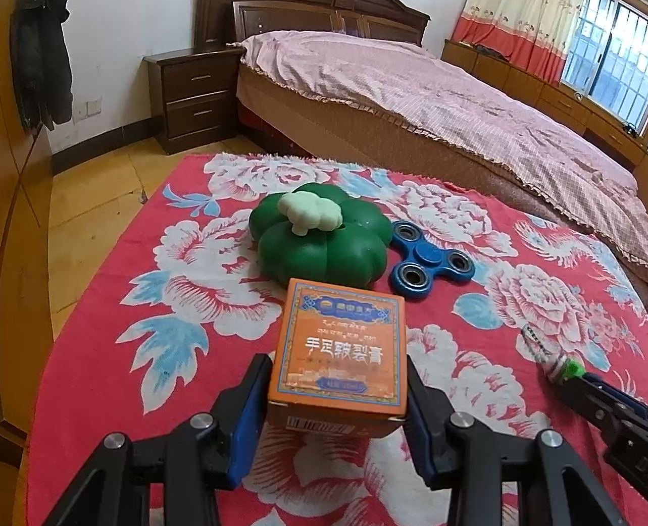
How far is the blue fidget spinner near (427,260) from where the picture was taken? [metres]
Somewhere near 0.205 m.
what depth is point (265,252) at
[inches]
Looks like 7.0 in.
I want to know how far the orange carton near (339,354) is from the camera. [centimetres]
Approximately 9.6 cm.
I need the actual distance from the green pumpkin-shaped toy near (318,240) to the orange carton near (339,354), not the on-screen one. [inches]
Roughly 3.6 in in a straight line.
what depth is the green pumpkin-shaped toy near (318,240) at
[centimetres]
17.7 cm or so.
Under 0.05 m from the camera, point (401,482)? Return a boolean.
False
